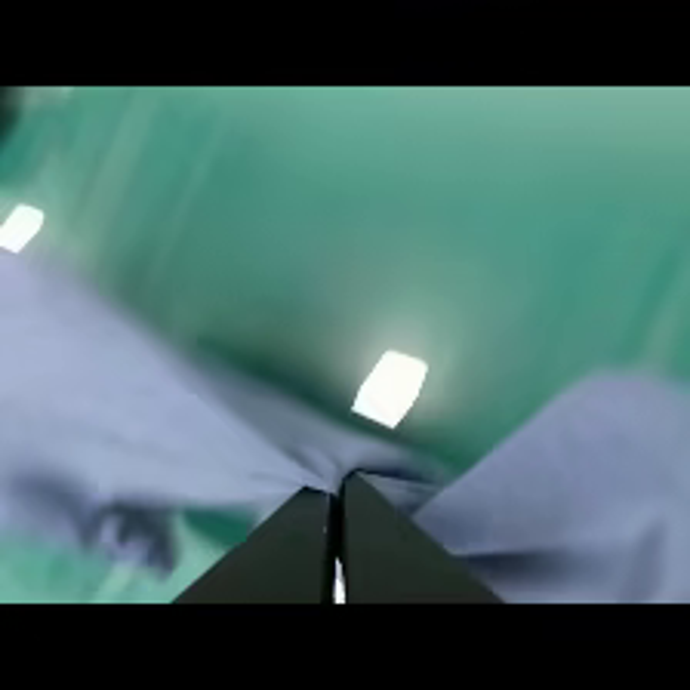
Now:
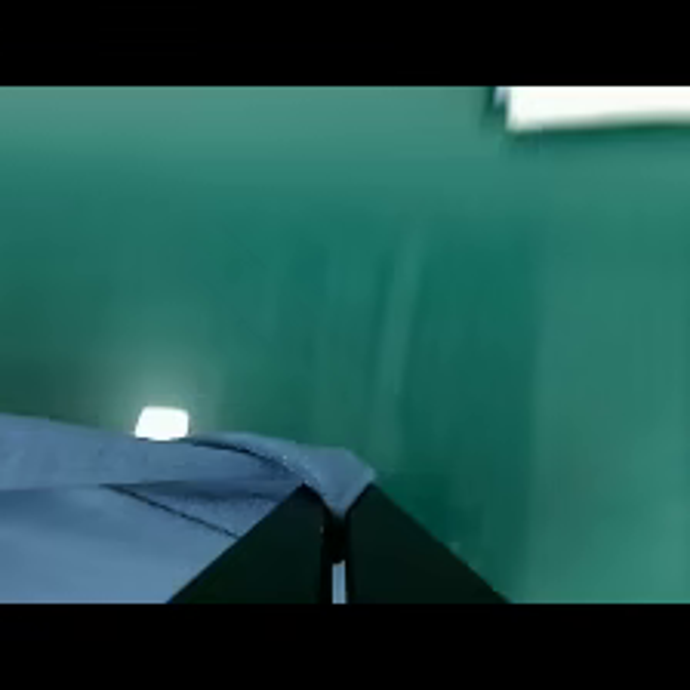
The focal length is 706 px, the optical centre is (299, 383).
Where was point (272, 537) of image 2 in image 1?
on the gripper
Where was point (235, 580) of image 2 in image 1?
on the gripper
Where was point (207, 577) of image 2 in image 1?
on the gripper
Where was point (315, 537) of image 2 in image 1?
on the gripper
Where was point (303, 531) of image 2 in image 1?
on the gripper
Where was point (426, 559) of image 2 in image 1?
on the gripper
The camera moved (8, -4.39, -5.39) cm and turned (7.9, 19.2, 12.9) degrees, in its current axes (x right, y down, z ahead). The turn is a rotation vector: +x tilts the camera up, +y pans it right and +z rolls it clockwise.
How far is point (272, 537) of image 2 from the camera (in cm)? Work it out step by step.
Match in image 1: it moves with the camera, so can't triangulate
Estimated depth ≈ 12.7 cm
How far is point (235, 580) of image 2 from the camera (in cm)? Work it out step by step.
Match in image 1: it moves with the camera, so can't triangulate
Estimated depth ≈ 11.0 cm
